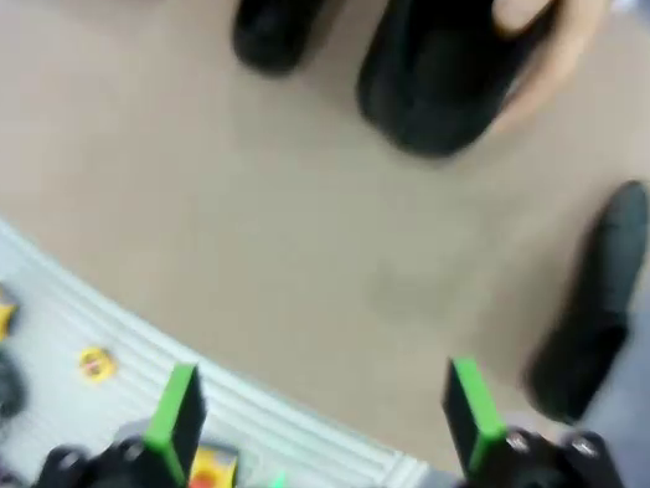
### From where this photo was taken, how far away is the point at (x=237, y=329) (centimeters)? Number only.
50.6

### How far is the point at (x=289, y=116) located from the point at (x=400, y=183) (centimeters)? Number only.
13.9

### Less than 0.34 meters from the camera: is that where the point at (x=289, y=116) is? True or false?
false

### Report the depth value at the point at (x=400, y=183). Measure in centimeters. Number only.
46.9

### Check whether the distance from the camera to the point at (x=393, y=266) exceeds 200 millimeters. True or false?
true

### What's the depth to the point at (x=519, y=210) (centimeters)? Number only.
45.9

